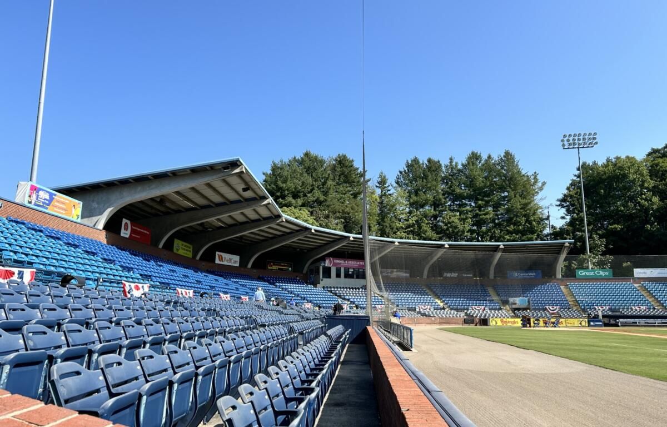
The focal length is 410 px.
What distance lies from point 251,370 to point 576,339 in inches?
882

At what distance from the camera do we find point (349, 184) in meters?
72.6

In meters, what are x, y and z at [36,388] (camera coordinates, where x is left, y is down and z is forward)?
(2.77, 1.64, 3.82)

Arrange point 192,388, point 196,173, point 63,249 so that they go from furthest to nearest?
point 196,173, point 63,249, point 192,388

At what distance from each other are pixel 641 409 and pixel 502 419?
9.11 feet

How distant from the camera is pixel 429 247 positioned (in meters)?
43.5

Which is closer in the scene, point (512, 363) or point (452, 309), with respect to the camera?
point (512, 363)

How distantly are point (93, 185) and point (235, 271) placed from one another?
61.6 ft

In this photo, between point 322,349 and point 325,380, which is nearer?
point 325,380

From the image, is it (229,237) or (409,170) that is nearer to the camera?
(229,237)

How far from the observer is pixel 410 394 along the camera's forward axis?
364 centimetres

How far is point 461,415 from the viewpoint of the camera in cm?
306

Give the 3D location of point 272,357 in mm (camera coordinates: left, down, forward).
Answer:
(1175, 2748, 7812)

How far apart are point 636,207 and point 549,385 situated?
203 ft

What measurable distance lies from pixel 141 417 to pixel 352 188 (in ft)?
227

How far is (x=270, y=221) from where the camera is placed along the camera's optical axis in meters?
31.0

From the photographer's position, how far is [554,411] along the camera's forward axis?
7.08 meters

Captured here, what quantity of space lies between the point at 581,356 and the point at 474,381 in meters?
7.38

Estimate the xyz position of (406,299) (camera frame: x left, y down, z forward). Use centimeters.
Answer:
(-757, 889, 4228)

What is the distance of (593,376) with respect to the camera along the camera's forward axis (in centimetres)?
1062

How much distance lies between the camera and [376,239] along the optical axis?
133ft

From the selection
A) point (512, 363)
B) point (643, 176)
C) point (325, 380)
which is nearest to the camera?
point (325, 380)

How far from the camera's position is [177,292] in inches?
822
